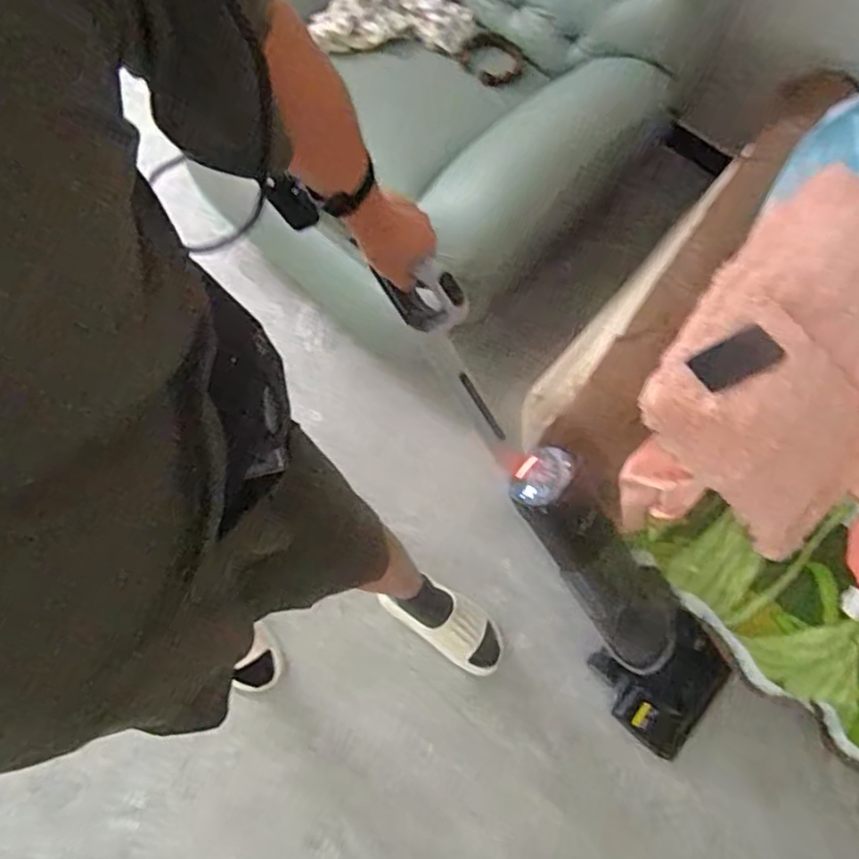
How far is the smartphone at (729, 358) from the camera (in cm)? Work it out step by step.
Opposite edges: (698, 380), (774, 340)
Real size parallel to the image plane ≈ 15.2 cm
Size in the image = √((774 − 698)² + (380 − 340)²) = 86 px
Focal length ≈ 650 px
Distance from the camera = focal length × real size ÷ size in the image = 650 × 15.2 ÷ 86 = 114.9 cm
